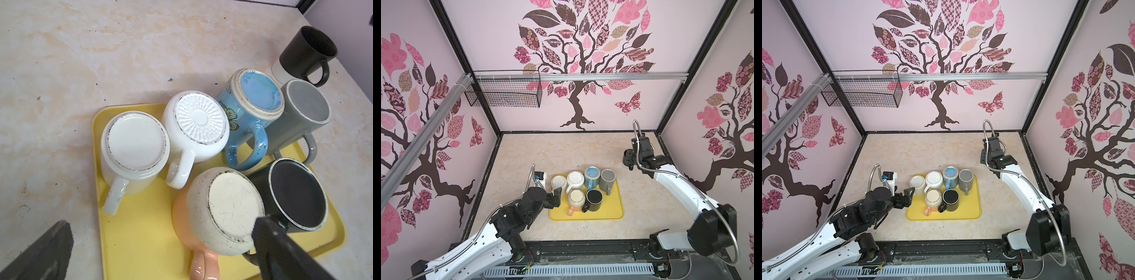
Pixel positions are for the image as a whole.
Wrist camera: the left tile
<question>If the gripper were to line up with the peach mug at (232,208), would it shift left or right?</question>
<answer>right</answer>
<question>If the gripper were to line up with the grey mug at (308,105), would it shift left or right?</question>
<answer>right</answer>
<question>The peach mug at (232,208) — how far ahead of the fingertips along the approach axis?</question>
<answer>0.093 meters</answer>
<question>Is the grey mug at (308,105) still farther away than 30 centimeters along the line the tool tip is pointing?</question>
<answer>no</answer>
